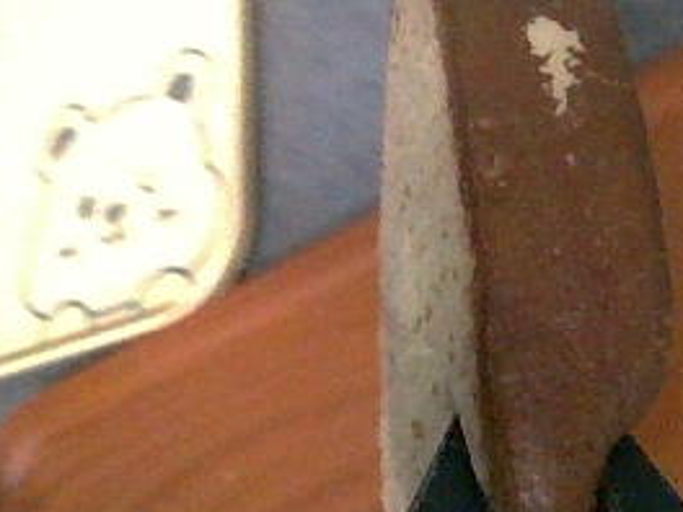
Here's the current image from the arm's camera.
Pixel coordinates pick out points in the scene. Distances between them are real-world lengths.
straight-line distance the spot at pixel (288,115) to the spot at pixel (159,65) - 7.3 centimetres
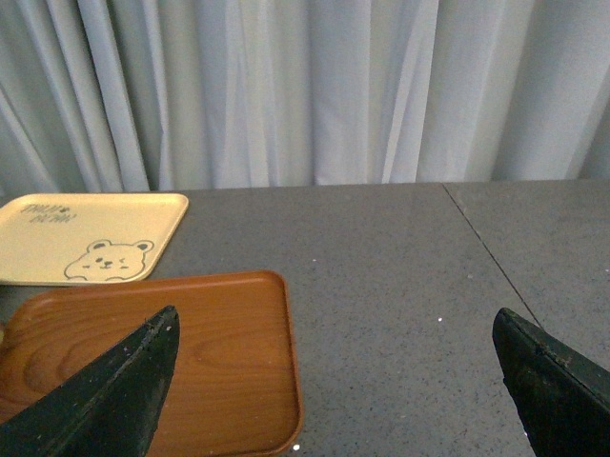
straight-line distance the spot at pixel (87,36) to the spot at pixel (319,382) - 57.5 centimetres
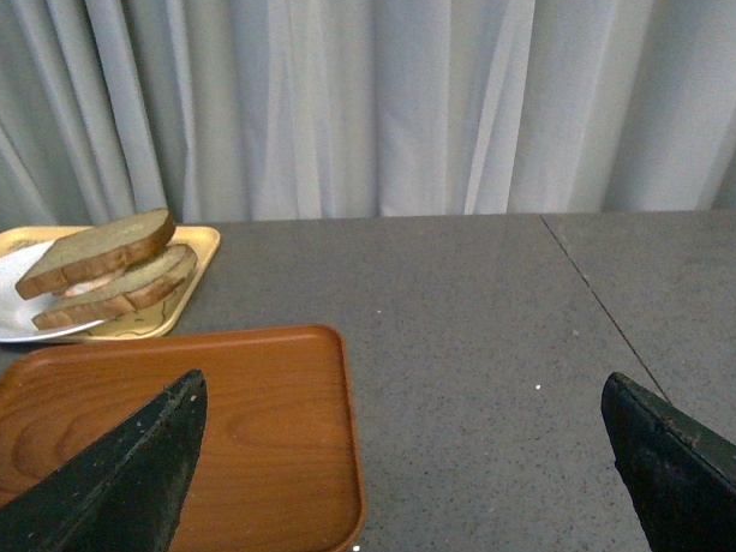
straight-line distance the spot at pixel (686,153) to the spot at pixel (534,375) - 43.8 centimetres
